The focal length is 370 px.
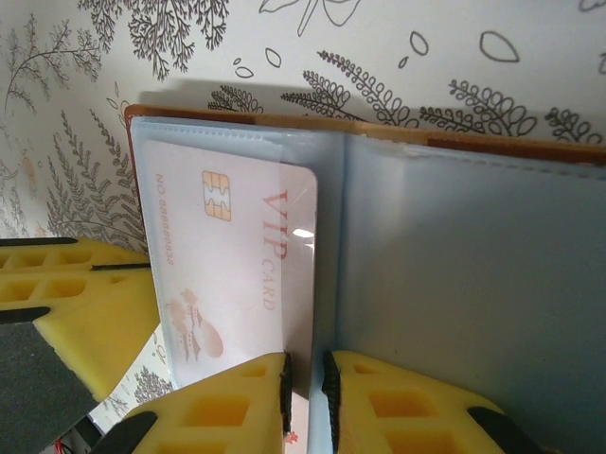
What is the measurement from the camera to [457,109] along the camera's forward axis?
2.51 inches

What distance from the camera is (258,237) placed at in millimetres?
84

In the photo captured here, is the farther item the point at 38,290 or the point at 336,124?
the point at 38,290

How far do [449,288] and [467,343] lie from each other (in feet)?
0.037

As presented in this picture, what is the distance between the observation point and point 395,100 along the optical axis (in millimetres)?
70

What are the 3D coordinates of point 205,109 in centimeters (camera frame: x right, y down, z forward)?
(-2.8, -3.3, 10.4)

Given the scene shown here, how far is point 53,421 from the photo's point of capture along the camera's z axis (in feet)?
0.354

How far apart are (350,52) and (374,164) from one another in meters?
0.023

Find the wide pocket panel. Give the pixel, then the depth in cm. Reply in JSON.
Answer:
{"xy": [473, 285], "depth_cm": 6.5}

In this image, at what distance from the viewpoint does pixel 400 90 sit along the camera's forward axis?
0.227 feet

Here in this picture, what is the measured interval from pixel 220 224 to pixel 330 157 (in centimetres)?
3.4

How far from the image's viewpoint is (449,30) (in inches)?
2.41

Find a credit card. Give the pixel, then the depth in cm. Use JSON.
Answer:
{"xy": [238, 256], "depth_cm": 9.0}

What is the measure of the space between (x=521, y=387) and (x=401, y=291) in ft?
0.086

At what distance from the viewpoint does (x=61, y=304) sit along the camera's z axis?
0.104 m

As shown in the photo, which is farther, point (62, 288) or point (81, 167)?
point (81, 167)

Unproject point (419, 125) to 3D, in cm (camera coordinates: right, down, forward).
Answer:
(2.1, -1.9, 6.9)

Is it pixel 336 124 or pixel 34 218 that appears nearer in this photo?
pixel 336 124

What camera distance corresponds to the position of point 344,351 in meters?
0.087
